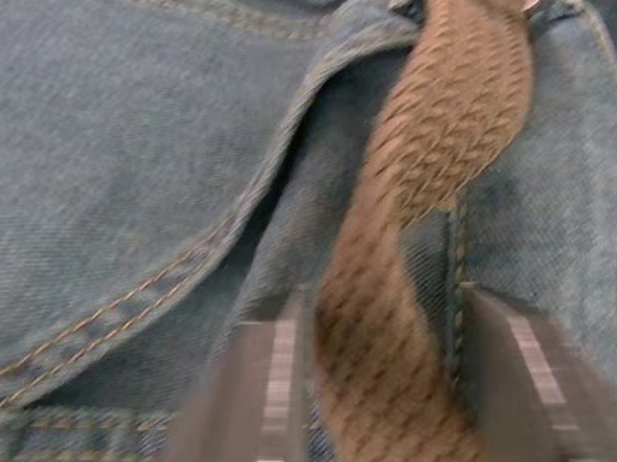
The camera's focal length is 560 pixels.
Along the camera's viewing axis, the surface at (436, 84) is 4.5 inches out.
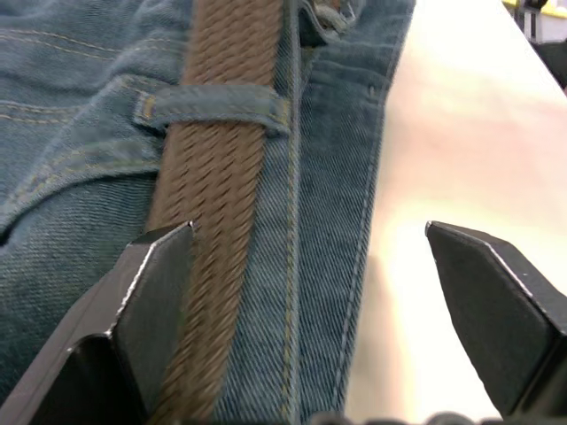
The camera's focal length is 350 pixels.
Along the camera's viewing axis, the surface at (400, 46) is 7.2 inches out.
